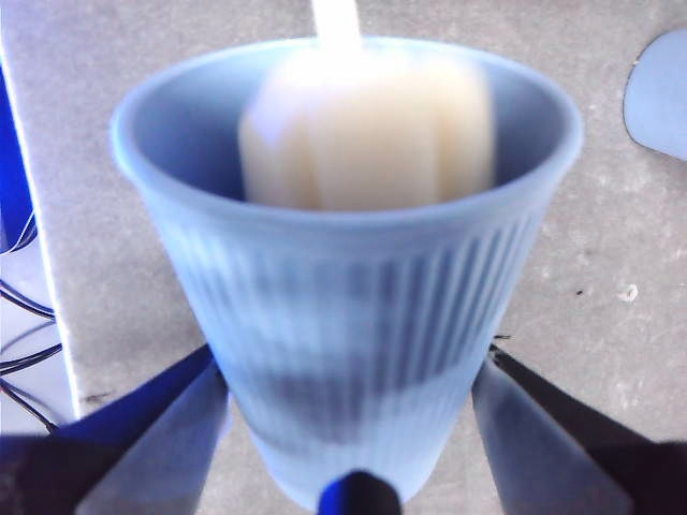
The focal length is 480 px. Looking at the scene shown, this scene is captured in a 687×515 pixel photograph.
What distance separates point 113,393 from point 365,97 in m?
0.15

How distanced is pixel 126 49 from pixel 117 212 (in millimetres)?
51

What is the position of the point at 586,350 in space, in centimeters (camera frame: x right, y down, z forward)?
(14.6, 5.9, 30.2)

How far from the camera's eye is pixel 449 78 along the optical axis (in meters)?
0.11

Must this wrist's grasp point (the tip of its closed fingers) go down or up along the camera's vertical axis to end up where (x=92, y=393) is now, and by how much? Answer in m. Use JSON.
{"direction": "down", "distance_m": 0.025}

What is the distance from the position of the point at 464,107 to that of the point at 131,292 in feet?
0.43

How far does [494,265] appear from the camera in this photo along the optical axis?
0.239 feet

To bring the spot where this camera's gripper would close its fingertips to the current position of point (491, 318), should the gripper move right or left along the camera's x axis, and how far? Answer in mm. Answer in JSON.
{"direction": "right", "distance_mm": 25}

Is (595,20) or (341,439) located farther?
(595,20)

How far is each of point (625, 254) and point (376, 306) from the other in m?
0.27

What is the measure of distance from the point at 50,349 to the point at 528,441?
1064 mm

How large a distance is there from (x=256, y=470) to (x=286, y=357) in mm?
24

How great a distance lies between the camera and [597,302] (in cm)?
28.9

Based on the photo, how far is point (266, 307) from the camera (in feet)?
0.23

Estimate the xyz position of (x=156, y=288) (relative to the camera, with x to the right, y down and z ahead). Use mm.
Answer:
(-71, 12, 177)

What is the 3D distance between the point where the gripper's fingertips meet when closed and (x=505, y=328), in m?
0.15

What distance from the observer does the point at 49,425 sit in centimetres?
98.9

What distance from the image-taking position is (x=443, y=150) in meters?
0.11

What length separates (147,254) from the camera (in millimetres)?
171

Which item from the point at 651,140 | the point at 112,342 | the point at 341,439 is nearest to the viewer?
the point at 341,439

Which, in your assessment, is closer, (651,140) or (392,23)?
(392,23)

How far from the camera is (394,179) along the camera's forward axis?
110 millimetres

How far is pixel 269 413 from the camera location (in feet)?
0.29

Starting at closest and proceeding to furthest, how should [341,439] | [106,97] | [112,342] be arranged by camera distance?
[341,439], [106,97], [112,342]

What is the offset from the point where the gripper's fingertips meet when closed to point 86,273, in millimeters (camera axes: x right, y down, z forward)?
(-90, -20, 31)

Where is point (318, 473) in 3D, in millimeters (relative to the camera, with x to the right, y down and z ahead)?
(-7, 44, 98)

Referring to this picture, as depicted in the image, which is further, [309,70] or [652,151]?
[652,151]
